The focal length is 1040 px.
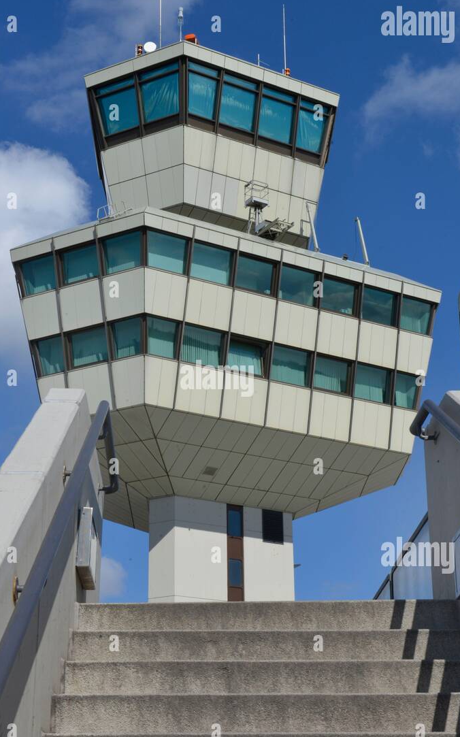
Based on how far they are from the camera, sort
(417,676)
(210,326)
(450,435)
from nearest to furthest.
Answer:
(417,676), (450,435), (210,326)

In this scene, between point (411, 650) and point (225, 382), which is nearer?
point (411, 650)

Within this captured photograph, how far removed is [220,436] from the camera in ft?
102

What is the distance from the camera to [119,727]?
5.64 meters

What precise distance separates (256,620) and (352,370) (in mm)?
26081

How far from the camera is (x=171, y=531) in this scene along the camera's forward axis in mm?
32362

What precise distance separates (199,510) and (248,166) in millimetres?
11134

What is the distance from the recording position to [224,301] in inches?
1211

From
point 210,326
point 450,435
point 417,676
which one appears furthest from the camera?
point 210,326

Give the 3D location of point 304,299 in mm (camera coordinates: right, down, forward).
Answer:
(2302, -2141, 32207)

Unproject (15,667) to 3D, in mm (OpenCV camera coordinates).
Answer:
(-941, 1309, 4490)

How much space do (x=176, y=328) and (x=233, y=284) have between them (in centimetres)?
231

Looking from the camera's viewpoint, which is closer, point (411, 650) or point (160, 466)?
point (411, 650)

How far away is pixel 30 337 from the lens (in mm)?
31520

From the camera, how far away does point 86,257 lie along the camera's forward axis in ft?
101

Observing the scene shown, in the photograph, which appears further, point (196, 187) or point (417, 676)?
point (196, 187)

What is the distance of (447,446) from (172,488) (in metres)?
25.1

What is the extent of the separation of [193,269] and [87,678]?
81.2 ft

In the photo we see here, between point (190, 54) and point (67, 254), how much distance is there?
7.22 meters

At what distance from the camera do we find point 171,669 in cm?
611

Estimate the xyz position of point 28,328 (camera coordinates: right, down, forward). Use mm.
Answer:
(-6109, -1218, 31515)

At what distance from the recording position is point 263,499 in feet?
113

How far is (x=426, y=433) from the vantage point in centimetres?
851
